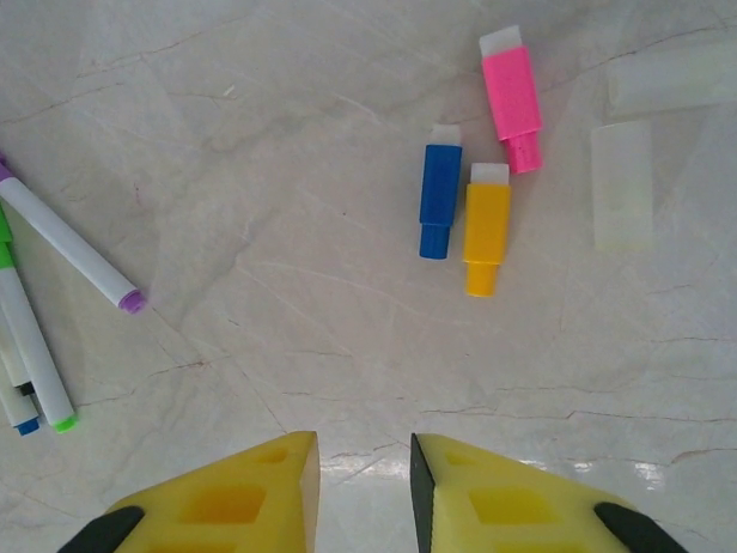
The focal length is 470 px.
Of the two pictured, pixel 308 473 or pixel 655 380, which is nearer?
pixel 308 473

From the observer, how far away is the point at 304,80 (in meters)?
0.16

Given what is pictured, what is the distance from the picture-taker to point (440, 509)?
6.3 centimetres

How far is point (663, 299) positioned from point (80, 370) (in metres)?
0.22

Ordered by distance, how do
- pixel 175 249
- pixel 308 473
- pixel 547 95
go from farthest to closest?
pixel 175 249, pixel 547 95, pixel 308 473

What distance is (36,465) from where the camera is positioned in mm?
212

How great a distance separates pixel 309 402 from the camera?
177 mm

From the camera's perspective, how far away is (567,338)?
154 mm

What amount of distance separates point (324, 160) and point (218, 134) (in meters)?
0.04

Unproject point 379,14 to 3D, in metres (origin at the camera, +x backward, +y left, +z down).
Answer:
(-0.150, -0.004, -0.084)

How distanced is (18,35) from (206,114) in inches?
3.34

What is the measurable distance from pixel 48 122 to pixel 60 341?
0.296 feet

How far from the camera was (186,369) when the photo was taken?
0.611 feet

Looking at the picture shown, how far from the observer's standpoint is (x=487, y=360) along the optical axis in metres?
0.16

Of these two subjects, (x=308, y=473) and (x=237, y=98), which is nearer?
(x=308, y=473)

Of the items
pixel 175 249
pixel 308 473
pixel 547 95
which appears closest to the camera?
pixel 308 473

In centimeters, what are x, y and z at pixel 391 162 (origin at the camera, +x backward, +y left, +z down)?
(-15.7, -0.8, -3.8)

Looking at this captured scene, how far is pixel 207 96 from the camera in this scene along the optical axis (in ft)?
0.54

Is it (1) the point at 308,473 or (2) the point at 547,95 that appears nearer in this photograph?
(1) the point at 308,473

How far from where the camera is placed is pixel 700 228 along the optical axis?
0.14 meters

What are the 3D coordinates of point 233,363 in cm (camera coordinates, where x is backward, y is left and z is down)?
(-18.1, 5.2, 3.4)

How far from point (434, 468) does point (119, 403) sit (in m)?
0.17

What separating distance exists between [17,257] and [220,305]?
0.315 feet
